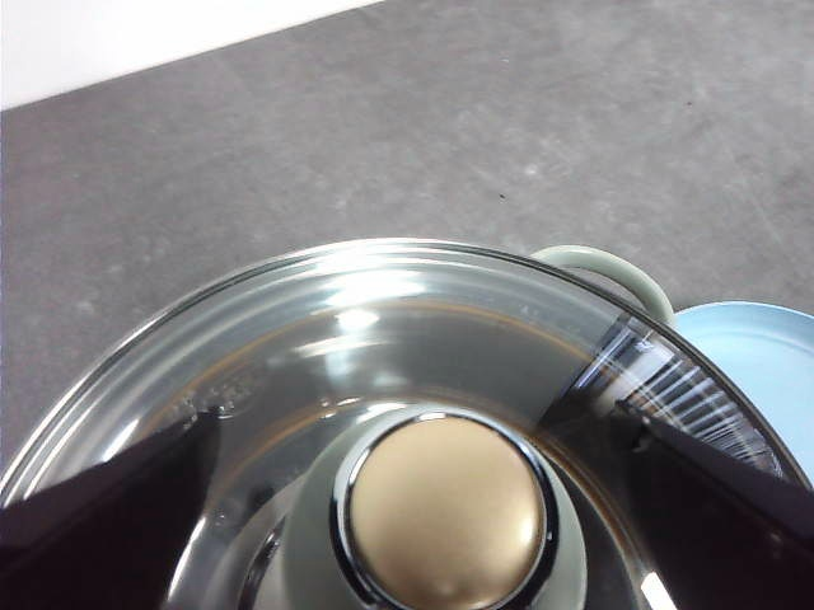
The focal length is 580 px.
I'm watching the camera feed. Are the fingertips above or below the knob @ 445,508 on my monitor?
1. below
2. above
2
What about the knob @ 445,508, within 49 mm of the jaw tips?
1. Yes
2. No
1
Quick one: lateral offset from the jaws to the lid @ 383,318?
0.012 m left.
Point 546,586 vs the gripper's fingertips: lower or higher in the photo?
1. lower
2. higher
1
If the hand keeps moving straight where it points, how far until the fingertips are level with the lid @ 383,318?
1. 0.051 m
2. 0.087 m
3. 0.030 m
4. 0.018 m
2
